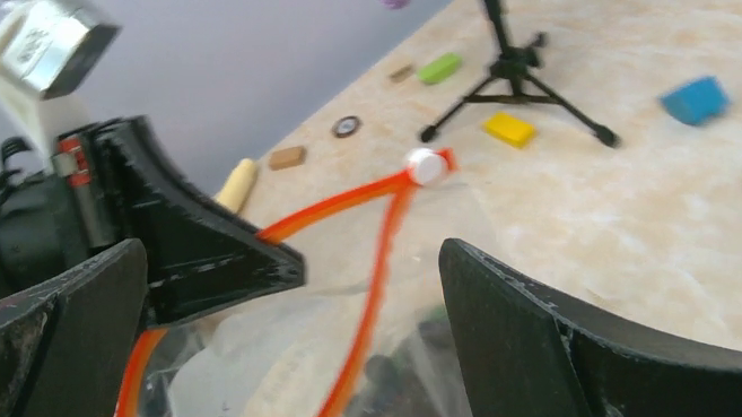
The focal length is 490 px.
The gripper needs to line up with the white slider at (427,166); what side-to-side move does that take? Right by 5.8 centimetres.
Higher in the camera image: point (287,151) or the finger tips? Point (287,151).
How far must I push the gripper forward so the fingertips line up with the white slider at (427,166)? 6.6 centimetres.
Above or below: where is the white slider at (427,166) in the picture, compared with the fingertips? Above.
